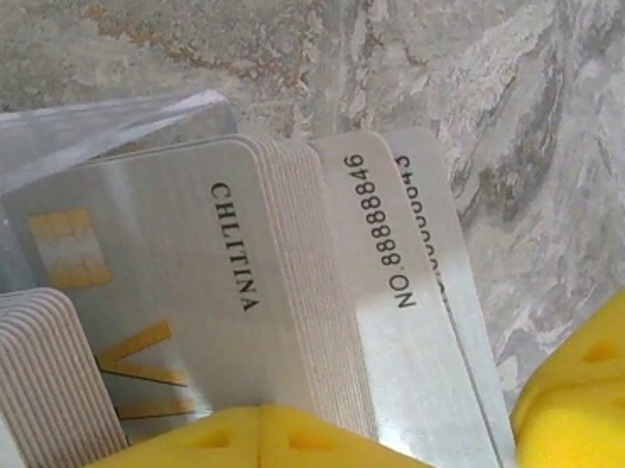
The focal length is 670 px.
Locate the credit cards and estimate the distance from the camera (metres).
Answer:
(191, 281), 0.082 metres

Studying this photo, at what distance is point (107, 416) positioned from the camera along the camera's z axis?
0.081 m

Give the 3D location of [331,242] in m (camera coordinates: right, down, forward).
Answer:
(0.002, 0.001, 0.091)

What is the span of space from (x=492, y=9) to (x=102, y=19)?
0.210 meters

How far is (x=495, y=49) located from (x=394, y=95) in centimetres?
9.1

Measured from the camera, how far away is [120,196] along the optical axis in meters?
0.078

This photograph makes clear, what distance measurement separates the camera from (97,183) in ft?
0.252

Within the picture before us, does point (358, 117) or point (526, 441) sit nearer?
point (526, 441)

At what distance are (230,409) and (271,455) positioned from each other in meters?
0.014

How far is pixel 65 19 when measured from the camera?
0.446 feet

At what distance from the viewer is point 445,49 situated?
0.888ft

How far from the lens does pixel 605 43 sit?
0.439 m

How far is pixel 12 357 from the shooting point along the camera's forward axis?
0.069 metres

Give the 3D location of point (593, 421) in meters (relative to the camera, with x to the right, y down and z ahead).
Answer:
(0.039, 0.026, 0.098)

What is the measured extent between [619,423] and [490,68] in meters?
0.236

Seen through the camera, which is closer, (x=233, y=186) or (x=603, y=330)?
(x=233, y=186)

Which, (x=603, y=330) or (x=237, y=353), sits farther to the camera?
(x=603, y=330)

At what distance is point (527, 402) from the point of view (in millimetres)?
106
